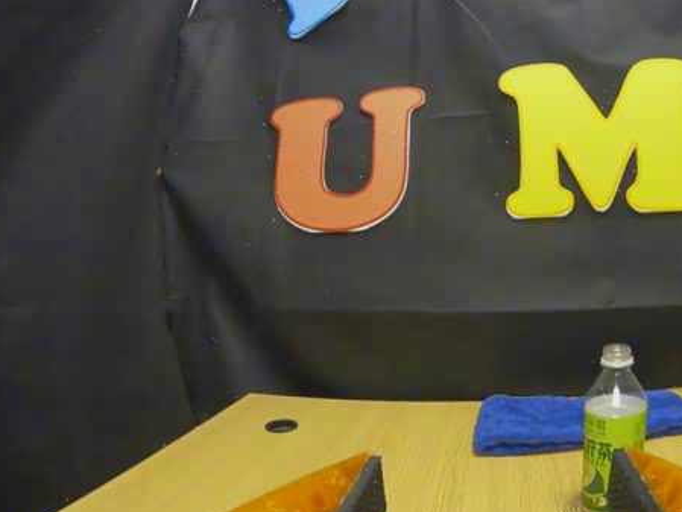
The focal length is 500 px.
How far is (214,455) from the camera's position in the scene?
2.050 feet

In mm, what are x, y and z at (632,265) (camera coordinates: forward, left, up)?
(631, -433, -15)

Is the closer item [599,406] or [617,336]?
[599,406]

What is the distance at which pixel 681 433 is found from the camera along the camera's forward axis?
1.531 ft

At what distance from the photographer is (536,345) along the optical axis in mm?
693

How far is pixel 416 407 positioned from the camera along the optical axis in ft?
2.457

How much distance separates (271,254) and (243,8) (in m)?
0.666

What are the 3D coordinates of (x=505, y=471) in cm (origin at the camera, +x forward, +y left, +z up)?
(49.7, -17.7, -29.2)

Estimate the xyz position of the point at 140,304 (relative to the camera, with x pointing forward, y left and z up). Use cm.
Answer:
(93.2, 41.8, -10.6)

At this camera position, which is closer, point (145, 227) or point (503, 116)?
point (503, 116)

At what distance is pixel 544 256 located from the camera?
69.2cm

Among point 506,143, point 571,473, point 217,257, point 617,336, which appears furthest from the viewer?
point 217,257

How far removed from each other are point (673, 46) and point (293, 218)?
0.757 meters

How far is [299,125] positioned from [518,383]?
2.165 feet

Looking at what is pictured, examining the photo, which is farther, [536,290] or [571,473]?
[536,290]

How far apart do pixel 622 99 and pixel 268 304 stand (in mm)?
739

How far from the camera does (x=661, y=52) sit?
0.612m

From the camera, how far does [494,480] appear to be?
47.9cm

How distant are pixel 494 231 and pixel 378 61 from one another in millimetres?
433

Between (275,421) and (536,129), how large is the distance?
68.0 centimetres

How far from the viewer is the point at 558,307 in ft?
2.217

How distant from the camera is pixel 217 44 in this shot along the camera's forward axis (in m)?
1.004

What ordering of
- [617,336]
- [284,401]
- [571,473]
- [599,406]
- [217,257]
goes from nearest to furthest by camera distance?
[599,406], [571,473], [617,336], [284,401], [217,257]
